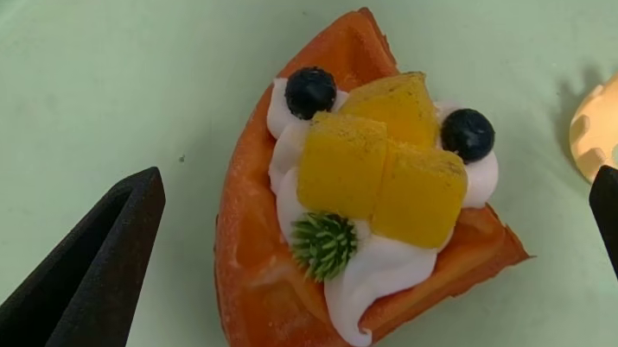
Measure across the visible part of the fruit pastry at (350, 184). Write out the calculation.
Real size ~ 7.4 cm
Opposite edges: (215, 264), (477, 111)
Size in the image = sqrt((477 - 215)**2 + (264 - 111)**2) = 303 px
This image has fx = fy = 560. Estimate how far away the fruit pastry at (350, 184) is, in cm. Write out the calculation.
Depth = focal length * real size / size in the image = 560 * 7.4 / 303 = 13.7 cm
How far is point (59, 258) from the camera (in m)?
0.089
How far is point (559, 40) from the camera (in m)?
0.187
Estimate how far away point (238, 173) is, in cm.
14.5
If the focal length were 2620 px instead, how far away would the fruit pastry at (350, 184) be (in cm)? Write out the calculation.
Depth = focal length * real size / size in the image = 2620 * 7.4 / 303 = 64.0 cm
